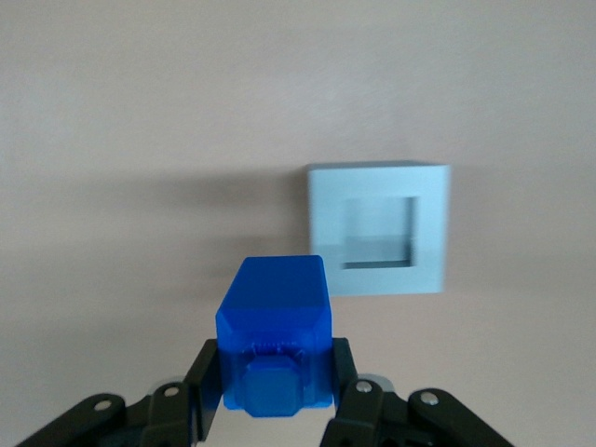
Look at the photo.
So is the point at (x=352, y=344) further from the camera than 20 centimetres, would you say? yes
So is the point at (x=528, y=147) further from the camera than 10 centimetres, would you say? yes
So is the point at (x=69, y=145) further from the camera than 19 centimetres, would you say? yes
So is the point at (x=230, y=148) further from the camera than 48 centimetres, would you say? no
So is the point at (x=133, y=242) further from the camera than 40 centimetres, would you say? no
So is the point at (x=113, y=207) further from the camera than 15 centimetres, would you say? yes
